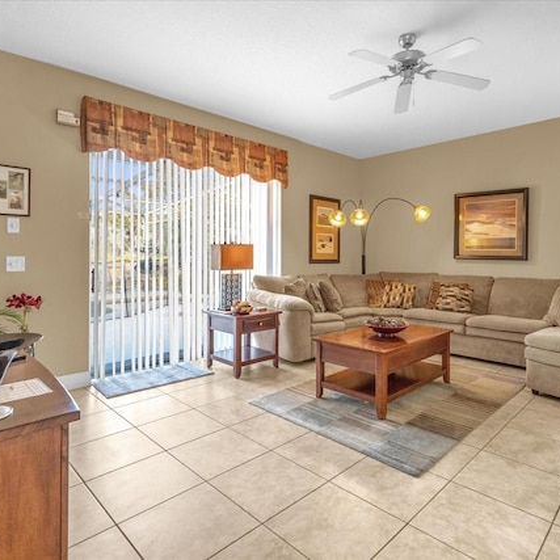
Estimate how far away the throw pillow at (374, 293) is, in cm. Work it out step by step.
Edges: (375, 278), (375, 307)
Actual size ≈ 40.0 cm
Size in pixels = 307 − 278 = 29 px
Focal length ≈ 390 px
Depth = focal length × actual size / size in pixels = 390 × 40.0 / 29 = 537.9 cm
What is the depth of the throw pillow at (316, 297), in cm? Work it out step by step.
Edges: (309, 282), (320, 312)
Actual size ≈ 40.0 cm
Size in pixels = √((320 − 309)² + (312 − 282)²) = 32 px
Depth = focal length × actual size / size in pixels = 390 × 40.0 / 32 = 487.5 cm
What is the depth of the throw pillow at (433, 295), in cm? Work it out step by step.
Edges: (436, 281), (431, 309)
Actual size ≈ 36.9 cm
Size in pixels = √((436 − 431)² + (309 − 281)²) = 28 px
Depth = focal length × actual size / size in pixels = 390 × 36.9 / 28 = 514.0 cm
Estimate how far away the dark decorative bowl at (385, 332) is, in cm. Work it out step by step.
Edges: (366, 326), (408, 327)
Actual size ≈ 34.4 cm
Size in pixels = √((408 − 366)² + (327 − 326)²) = 42 px
Depth = focal length × actual size / size in pixels = 390 × 34.4 / 42 = 319.4 cm
